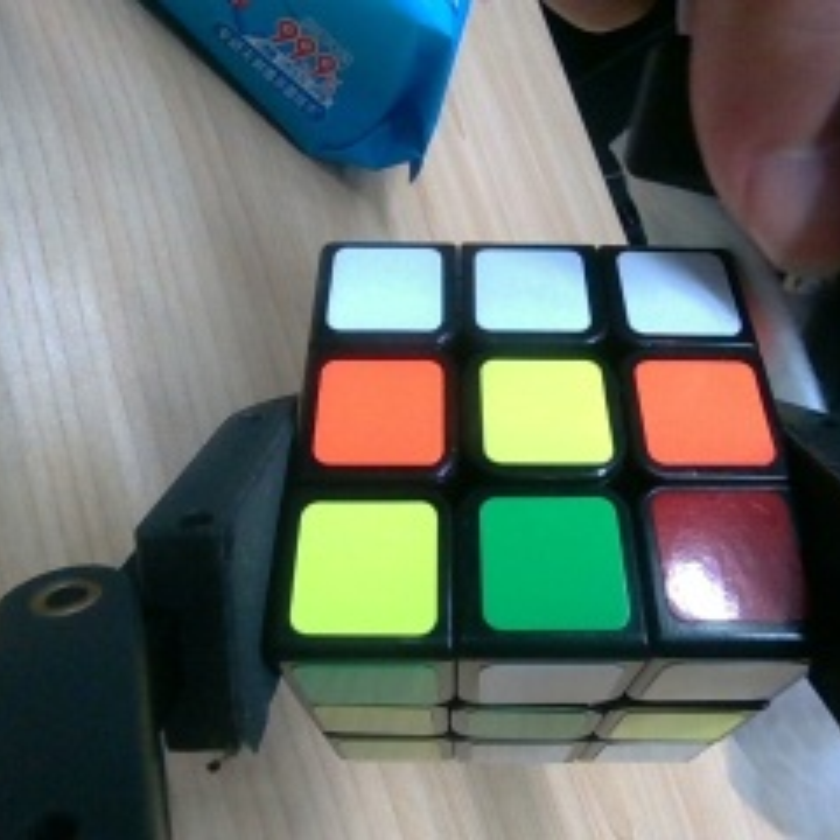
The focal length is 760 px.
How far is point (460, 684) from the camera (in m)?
0.072
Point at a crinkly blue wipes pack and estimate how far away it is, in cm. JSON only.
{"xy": [334, 64], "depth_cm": 22.1}
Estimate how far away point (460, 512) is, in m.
0.075
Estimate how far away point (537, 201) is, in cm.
40.4
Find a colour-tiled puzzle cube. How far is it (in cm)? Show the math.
Pixel: (540, 593)
Endpoints: (285, 504), (789, 504)
Size in the image = 789 - 285 = 504 px
True size: about 5.0 cm
Distance from the camera = focal length * true size / size in the image = 760 * 5.0 / 504 = 7.5 cm
